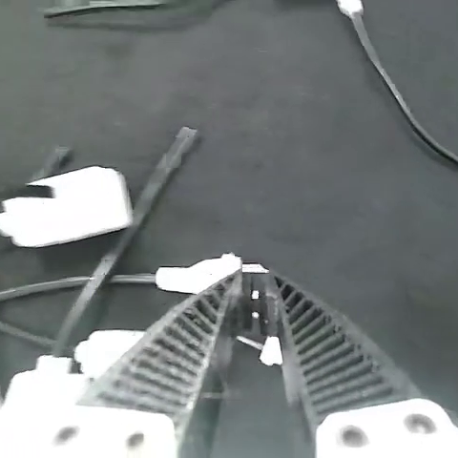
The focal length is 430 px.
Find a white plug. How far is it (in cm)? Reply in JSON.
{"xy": [90, 205], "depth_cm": 20.7}
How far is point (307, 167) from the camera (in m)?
0.229
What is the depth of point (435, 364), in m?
0.204
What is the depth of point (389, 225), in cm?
22.1
